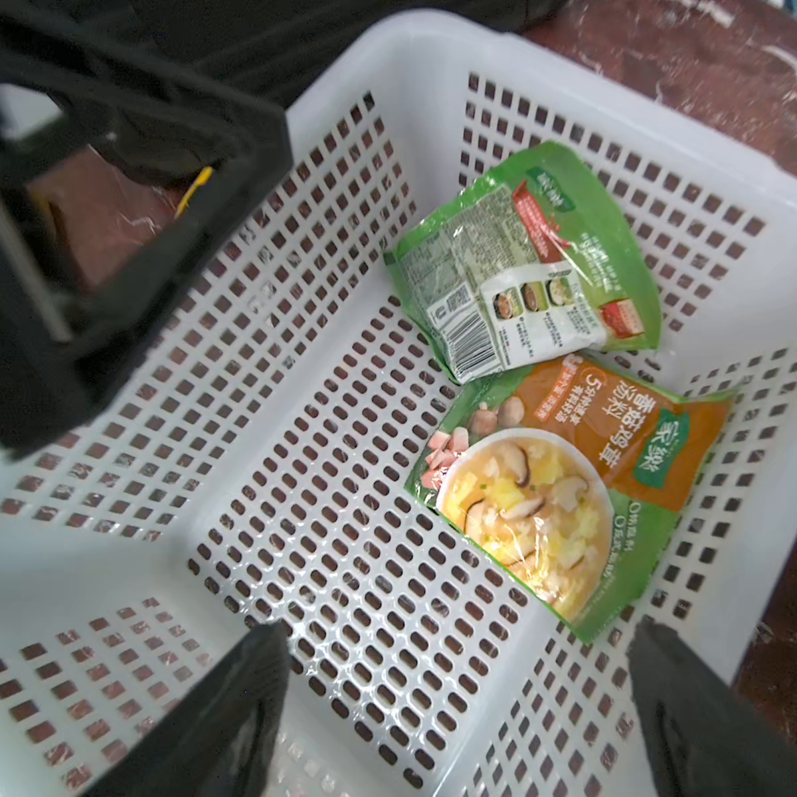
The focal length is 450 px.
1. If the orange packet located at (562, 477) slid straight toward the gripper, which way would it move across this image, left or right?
left
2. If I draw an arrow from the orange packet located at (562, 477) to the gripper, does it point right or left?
left
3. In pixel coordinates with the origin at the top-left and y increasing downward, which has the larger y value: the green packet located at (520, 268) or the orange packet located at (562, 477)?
the orange packet
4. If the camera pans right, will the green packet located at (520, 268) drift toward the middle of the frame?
yes
